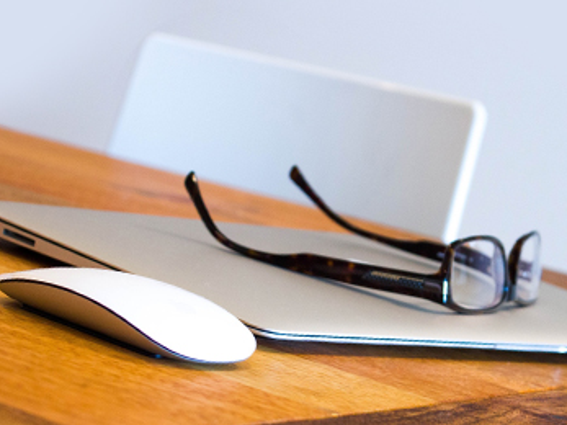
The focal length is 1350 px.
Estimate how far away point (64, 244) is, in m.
0.579
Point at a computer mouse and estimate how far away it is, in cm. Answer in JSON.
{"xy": [136, 313], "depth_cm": 48.0}
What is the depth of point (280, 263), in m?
0.625
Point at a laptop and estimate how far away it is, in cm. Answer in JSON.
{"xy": [322, 298], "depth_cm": 57.6}
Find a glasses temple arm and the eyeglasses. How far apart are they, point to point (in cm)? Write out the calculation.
Glasses temple arm: at (325, 263), depth ≈ 61.6 cm
Eyeglasses: at (446, 286), depth ≈ 61.1 cm
Gap across the image ≈ 5.6 cm
Depth gap = 61.6 − 61.1 = 0.5 cm
Total distance = √(gap across the image² + depth gap²) = √(5.6² + 0.5²) = 5.6 cm
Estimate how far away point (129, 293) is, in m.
0.487
